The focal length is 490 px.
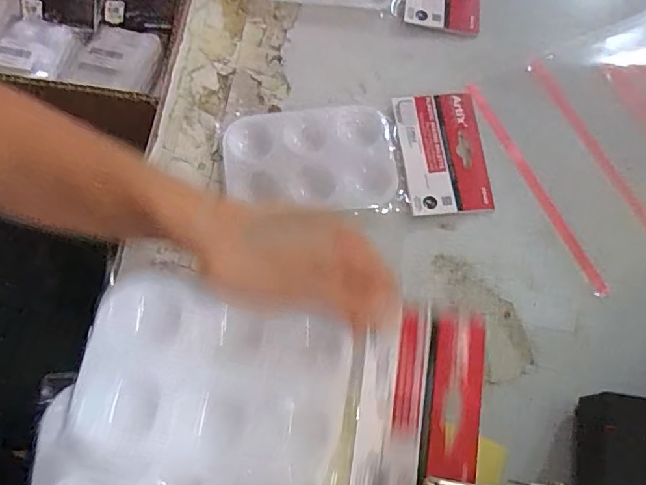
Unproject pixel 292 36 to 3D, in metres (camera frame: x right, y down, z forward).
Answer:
(-0.023, -0.169, 0.432)

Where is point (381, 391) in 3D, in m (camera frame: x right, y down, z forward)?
(0.030, 0.076, 0.245)

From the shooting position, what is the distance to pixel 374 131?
0.38 meters

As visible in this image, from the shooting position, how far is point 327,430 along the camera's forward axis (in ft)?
0.77

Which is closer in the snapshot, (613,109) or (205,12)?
(613,109)

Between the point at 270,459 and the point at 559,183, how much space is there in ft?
0.95

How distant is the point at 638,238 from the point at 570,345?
10.1 centimetres

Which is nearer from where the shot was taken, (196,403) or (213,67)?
(196,403)

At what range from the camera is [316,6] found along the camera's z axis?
0.43 meters

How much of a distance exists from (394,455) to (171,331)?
12.5cm

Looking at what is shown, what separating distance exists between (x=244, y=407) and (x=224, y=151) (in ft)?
0.70

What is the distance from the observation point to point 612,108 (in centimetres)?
38.8

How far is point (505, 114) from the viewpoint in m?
0.39

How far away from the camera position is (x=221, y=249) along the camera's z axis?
24.5 cm

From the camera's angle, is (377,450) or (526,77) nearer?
(377,450)

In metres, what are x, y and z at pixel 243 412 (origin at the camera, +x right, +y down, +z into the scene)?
(-0.038, 0.082, 0.234)

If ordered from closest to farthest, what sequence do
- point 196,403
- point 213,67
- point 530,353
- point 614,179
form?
point 196,403 < point 530,353 < point 614,179 < point 213,67

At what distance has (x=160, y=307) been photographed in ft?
0.80

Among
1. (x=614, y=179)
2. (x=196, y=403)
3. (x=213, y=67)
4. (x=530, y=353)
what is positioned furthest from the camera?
(x=213, y=67)

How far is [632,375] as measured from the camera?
31.1cm

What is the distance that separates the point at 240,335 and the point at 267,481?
0.231ft

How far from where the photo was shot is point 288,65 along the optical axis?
16.54 inches

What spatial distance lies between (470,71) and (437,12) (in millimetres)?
61
